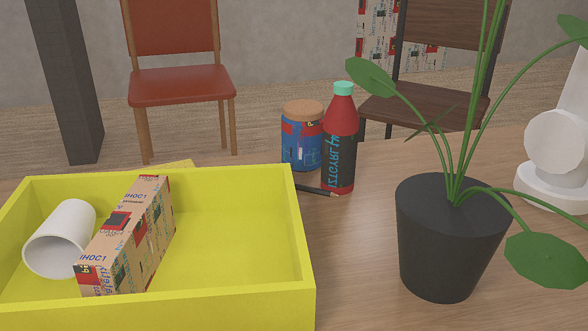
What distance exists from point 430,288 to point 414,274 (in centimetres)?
2.4

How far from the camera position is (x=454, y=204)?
514 millimetres

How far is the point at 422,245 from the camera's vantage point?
50.1 cm

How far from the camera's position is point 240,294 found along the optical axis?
0.457m

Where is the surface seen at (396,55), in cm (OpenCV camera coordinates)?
(44.3, -47.4, 195.9)

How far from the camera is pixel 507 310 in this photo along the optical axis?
1.760 ft

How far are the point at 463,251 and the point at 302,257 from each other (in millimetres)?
172

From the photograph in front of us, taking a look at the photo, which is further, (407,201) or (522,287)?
(522,287)

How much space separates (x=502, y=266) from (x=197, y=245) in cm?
41.2

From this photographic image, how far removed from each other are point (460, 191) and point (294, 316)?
0.244 meters

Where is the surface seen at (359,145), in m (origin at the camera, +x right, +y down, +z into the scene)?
(0.130, -0.040, 0.902)

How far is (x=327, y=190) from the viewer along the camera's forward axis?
74.9 cm

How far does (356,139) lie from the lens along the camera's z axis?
0.709m

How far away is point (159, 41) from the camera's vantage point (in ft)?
6.844

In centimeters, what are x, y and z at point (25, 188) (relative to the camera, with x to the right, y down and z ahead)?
(-36.8, 3.2, 62.2)

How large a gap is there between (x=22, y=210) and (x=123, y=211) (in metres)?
0.178

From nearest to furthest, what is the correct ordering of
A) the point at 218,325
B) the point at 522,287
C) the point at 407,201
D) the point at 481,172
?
the point at 218,325, the point at 407,201, the point at 522,287, the point at 481,172

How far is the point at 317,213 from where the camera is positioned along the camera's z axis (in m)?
0.702

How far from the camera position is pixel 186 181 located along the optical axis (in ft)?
2.200

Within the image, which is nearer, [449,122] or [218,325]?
[218,325]

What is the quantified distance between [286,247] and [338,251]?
72mm

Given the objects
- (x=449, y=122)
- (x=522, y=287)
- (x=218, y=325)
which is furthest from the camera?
(x=449, y=122)

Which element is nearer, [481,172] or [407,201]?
[407,201]
